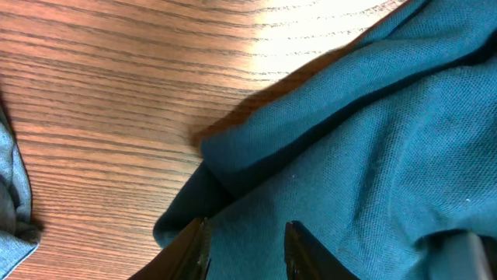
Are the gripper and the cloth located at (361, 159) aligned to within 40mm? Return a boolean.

false

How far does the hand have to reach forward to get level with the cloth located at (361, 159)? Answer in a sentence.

The cloth located at (361, 159) lies ahead of the gripper tips, along the gripper axis, by 0.053m.

